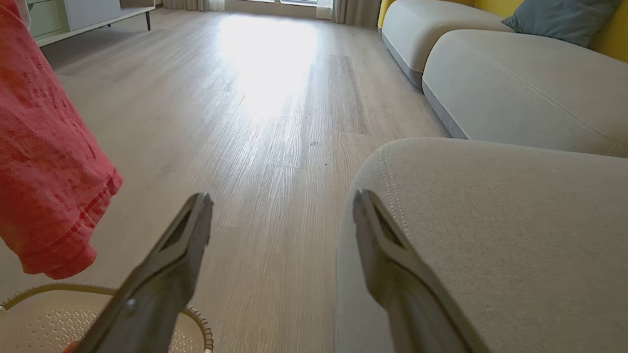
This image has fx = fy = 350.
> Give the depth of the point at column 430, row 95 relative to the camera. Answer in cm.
approximately 145.2 cm
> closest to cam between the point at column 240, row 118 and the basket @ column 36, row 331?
the basket @ column 36, row 331
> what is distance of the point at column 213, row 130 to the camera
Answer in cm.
approximately 118.6 cm
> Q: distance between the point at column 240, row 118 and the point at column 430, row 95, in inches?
approximately 30.2 in
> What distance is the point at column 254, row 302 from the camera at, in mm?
approximately 668 mm
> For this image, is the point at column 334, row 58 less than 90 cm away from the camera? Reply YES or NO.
NO
